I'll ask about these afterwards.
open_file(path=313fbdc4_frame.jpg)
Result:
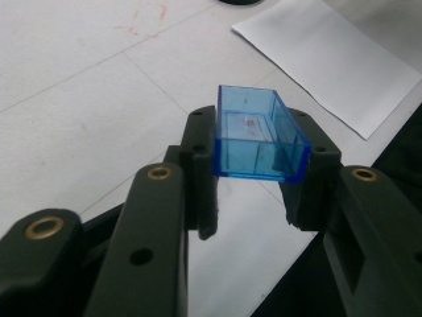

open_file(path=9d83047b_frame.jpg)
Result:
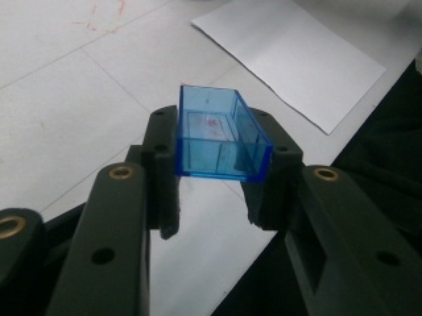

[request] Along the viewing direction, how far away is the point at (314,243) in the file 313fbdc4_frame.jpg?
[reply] 0.178 meters
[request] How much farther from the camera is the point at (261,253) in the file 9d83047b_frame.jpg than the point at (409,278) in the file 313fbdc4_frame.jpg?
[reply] 0.133 meters
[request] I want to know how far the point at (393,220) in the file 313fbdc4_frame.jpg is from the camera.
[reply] 0.060 meters
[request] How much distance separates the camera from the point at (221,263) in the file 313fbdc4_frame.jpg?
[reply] 0.165 meters
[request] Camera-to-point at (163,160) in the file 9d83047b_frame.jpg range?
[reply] 0.083 meters
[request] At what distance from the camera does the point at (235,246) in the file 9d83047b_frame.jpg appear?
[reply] 0.175 meters
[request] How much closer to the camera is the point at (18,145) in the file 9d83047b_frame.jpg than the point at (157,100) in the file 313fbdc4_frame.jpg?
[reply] 0.042 meters
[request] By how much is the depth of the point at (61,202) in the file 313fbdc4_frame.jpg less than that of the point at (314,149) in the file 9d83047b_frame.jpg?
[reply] 0.050 meters
